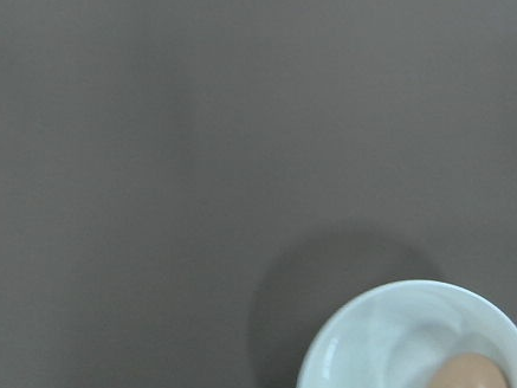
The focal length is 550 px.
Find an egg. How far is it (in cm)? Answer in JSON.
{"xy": [469, 381], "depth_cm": 28.4}
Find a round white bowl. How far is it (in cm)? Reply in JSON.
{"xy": [376, 353], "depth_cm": 30.9}
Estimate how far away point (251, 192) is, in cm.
32.2
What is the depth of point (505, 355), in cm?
28.9
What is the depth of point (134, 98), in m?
0.33
